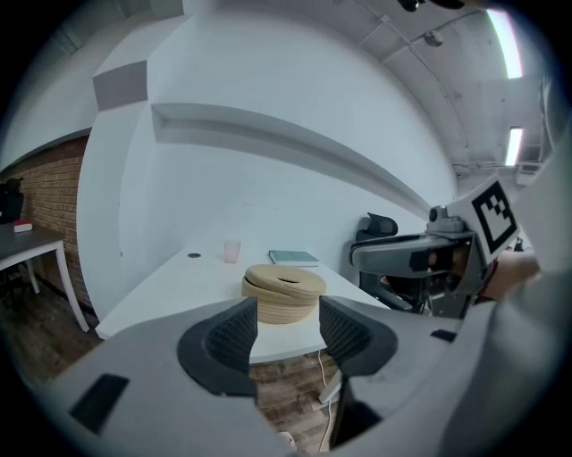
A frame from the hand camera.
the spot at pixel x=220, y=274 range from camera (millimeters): 467
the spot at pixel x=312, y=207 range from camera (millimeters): 840
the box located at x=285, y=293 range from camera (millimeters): 278
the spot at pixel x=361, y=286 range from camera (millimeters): 822
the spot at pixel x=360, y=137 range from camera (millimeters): 712
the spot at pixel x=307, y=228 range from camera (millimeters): 849
